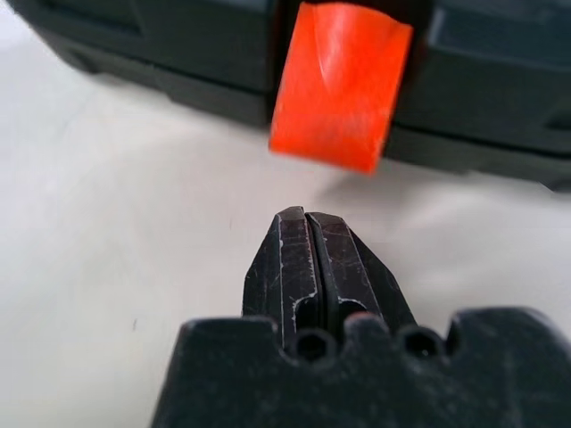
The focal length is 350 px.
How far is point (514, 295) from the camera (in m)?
0.12
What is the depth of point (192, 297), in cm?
11.6
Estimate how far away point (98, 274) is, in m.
0.12
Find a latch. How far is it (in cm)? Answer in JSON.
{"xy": [339, 85], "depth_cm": 8.1}
